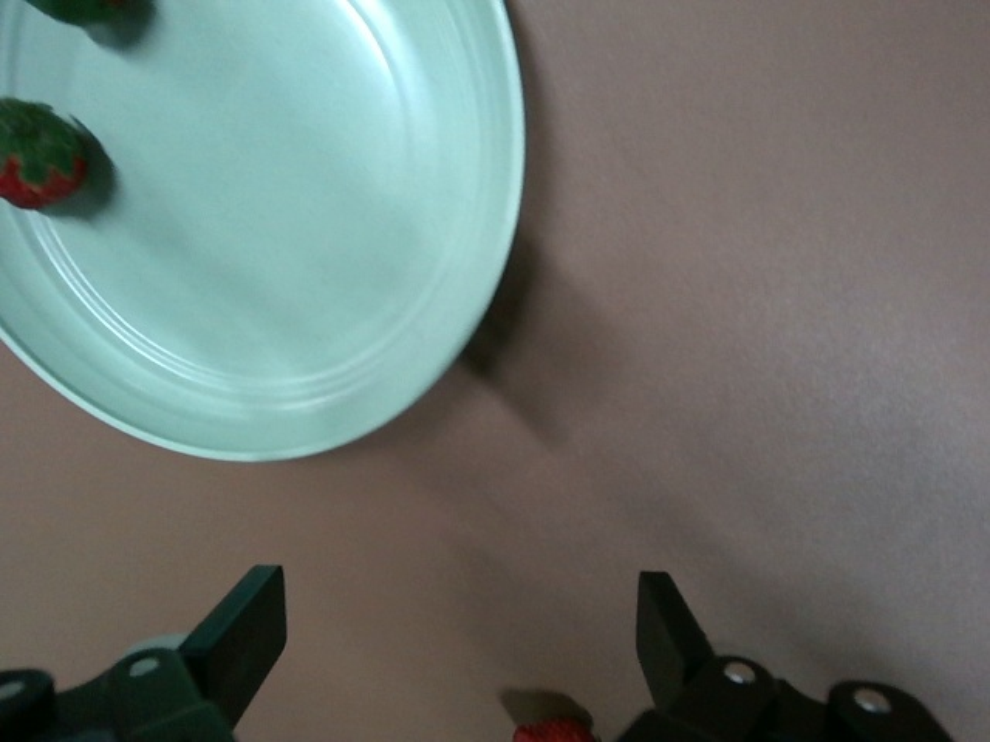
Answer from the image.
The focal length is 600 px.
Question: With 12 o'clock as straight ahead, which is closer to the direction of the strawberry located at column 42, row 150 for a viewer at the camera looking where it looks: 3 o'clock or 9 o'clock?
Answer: 9 o'clock.

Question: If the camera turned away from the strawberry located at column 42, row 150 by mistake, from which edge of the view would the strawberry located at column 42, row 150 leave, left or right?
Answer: Left.

